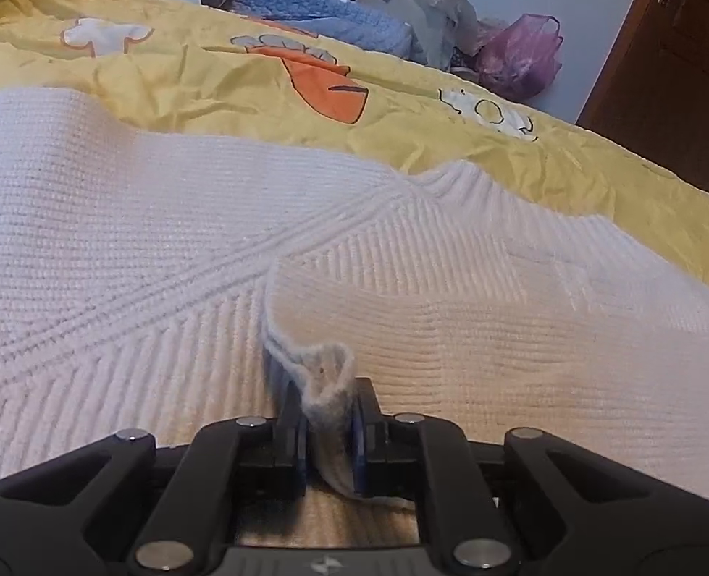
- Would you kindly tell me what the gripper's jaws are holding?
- A fold of the knitted fabric.
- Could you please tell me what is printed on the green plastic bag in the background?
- Actually, the plastic bag in the background looks pink rather than green, and I can't make out any print on it.
- From this vantage point, how far off is the white knit sweater at (79, 248)? Answer in millimeters.
- About 166 millimetres.
- Looking at this photo, what's the depth of pixel (158, 394)? Answer in millimeters.
- About 136 millimetres.
- What's the 3D distance the white knit sweater at (79, 248) to pixel (576, 316)? Answer in millimeters.
- About 221 millimetres.
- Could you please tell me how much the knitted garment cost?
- I'm sorry, but the photo can't show what the knitted garment cost.
